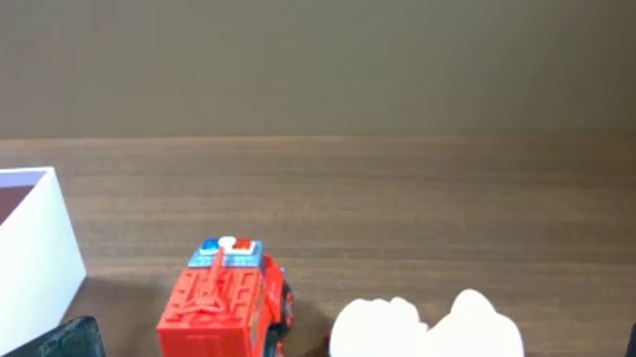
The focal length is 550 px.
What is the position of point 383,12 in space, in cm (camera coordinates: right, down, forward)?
(7.2, -18.0, 57.6)

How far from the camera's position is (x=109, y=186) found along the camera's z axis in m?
0.556

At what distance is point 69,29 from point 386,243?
42.1 cm

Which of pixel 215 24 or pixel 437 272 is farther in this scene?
pixel 215 24

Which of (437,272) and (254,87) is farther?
(254,87)

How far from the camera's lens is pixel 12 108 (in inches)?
25.96

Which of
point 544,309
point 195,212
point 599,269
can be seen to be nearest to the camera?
point 544,309

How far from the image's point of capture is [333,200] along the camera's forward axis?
0.508 metres

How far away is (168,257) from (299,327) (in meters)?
0.136

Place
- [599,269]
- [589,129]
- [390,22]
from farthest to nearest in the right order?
[589,129] > [390,22] > [599,269]

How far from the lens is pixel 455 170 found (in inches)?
21.65

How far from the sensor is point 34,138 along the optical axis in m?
0.673

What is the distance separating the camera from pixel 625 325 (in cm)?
34.4

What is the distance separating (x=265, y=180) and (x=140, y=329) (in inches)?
8.29

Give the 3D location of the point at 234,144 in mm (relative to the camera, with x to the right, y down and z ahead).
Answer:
(-93, -39, 632)

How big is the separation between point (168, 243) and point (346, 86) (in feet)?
0.886

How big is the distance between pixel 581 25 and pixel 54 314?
0.561 meters

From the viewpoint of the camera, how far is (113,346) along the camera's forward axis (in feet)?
1.208

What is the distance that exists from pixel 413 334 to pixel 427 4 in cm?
38.8

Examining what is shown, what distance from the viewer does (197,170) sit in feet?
1.903

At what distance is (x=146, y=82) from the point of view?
2.079 ft

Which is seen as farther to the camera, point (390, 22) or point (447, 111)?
point (447, 111)

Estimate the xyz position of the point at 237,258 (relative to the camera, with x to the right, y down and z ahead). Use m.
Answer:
(-0.045, 0.046, 0.325)
